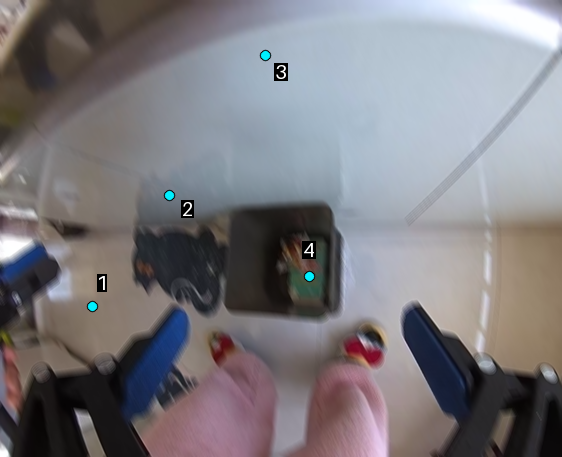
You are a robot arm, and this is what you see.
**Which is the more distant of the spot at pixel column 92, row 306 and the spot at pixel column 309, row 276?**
the spot at pixel column 92, row 306

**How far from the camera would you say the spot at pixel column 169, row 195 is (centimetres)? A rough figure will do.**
41cm

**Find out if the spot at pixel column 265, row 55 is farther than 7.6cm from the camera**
yep

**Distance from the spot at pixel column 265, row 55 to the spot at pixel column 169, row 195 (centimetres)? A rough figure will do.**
35cm

